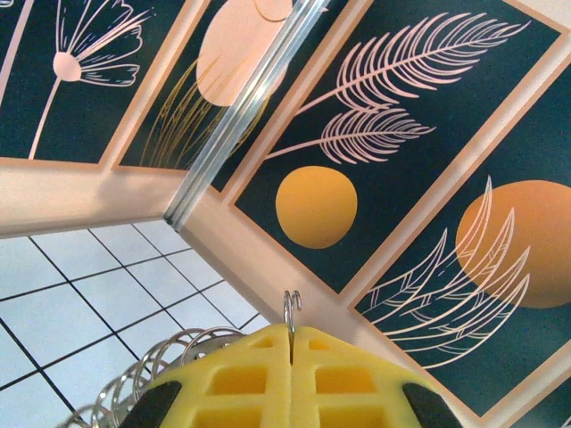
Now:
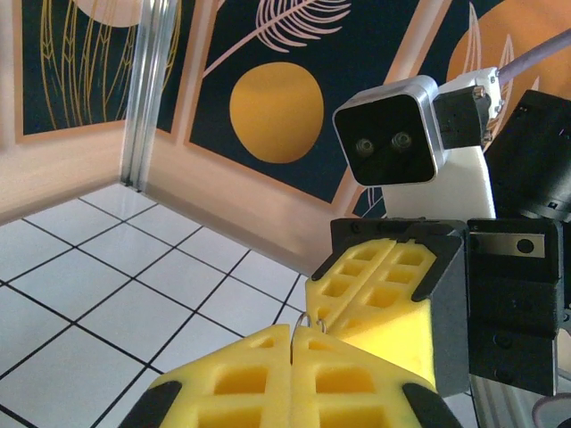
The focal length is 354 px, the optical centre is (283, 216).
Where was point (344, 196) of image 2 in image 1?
[352, 291]
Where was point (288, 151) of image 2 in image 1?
[315, 239]
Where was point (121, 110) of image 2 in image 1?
[189, 163]
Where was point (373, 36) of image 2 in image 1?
[410, 174]
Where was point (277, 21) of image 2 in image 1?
[338, 139]
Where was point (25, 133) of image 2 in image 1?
[120, 163]
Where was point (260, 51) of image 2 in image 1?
[318, 155]
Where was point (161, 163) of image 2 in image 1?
[203, 214]
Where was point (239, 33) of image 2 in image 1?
[306, 137]
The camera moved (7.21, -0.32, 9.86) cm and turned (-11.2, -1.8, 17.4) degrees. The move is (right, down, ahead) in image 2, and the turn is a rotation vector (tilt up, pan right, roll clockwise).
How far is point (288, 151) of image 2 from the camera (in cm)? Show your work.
In image 1: (315, 239)
Lens distortion: small
Corrected for the turn = (315, 239) rotated by (11.2, 1.8, -17.4) degrees = (321, 158)
Parallax in x = 321 - 288 = 33 px
Pixels from centre = 321 - 283 = 38 px
Depth = (focal length * move right - pixels from centre * move ahead) / parallax = (354 * 7.21 - 38 * 9.86) / 33 = (2552.34 - 374.68) / 33 = 2177.66 / 33 = 66.0 cm
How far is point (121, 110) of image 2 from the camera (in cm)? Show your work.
In image 1: (189, 163)
Lens distortion: small
Corrected for the turn = (189, 163) rotated by (11.2, 1.8, -17.4) degrees = (175, 122)
Parallax in x = 175 - 121 = 54 px
Pixels from centre = 175 - 283 = -108 px
Depth = (focal length * move right - pixels from centre * move ahead) / parallax = (354 * 7.21 - (-108) * 9.86) / 54 = (2552.34 - (-1064.88)) / 54 = 3617.22 / 54 = 67.0 cm
